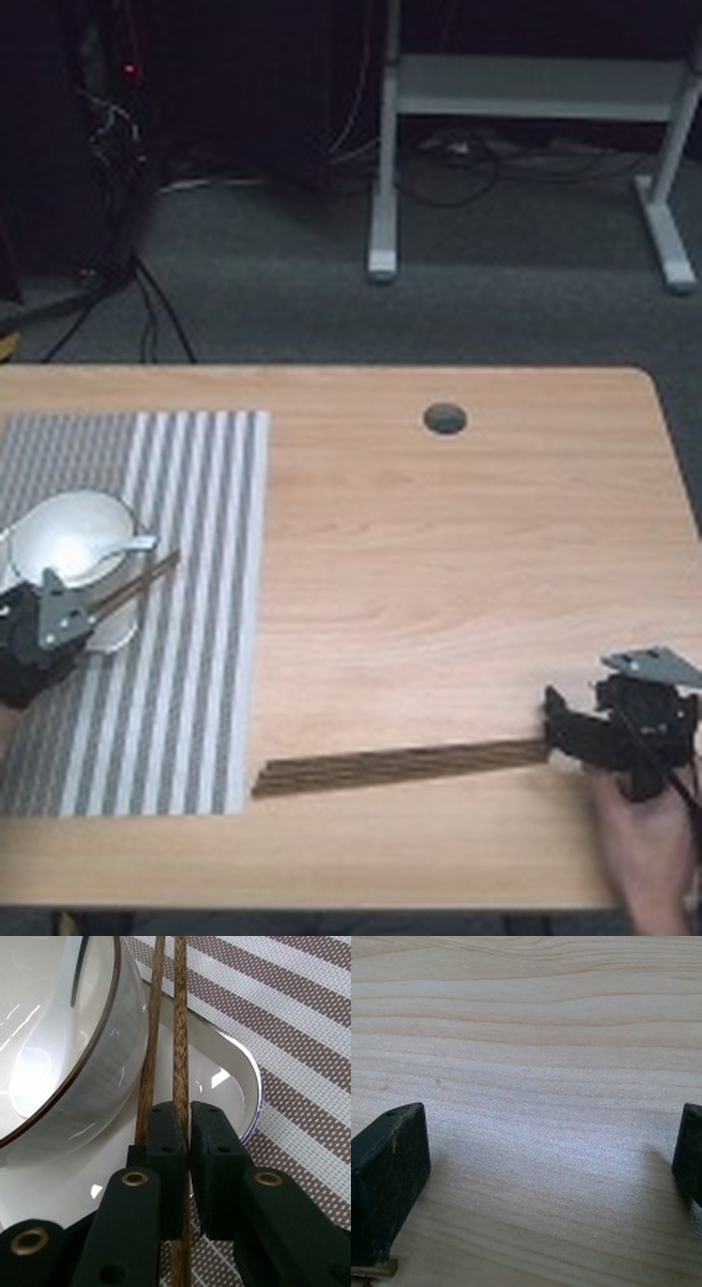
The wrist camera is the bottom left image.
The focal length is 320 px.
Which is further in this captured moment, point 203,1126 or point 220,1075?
point 220,1075

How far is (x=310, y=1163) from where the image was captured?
128mm

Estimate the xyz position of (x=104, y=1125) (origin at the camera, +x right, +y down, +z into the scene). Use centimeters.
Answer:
(-2.7, 0.5, 12.0)

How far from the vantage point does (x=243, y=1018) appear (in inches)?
6.13

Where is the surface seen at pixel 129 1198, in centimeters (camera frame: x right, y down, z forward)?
(-1.0, 1.8, 6.5)

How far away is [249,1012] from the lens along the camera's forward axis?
156 mm

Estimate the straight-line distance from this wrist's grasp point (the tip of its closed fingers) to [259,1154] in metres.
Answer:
0.04

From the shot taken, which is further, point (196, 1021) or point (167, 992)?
point (167, 992)

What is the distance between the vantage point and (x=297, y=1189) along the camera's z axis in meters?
0.07

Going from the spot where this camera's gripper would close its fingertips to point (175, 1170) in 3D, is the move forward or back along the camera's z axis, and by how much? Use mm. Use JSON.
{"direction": "back", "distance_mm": 35}

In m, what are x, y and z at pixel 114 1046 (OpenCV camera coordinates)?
(-0.019, -0.020, 0.097)

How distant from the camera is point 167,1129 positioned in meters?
0.09

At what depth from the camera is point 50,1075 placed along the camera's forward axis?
14.5 centimetres

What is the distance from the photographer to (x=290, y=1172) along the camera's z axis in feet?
0.42

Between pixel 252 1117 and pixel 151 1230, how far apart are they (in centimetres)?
7.4

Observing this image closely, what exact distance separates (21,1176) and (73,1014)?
0.10 metres

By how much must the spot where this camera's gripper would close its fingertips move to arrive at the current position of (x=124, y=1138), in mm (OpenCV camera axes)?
(-25, 6, 39)

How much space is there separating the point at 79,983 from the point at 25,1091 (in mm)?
65

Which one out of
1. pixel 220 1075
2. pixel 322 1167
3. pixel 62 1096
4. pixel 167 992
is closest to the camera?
pixel 62 1096

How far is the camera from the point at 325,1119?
5.15 inches

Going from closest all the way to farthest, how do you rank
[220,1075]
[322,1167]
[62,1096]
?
1. [62,1096]
2. [322,1167]
3. [220,1075]

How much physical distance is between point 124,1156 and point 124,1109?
2.4 centimetres

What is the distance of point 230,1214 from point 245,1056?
0.233 feet

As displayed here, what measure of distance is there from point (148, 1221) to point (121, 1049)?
0.06m

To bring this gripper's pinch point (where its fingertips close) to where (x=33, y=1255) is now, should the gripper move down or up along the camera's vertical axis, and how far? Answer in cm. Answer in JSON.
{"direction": "down", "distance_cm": 1.7}

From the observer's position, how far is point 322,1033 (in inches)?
5.57

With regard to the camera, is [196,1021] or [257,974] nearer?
[196,1021]
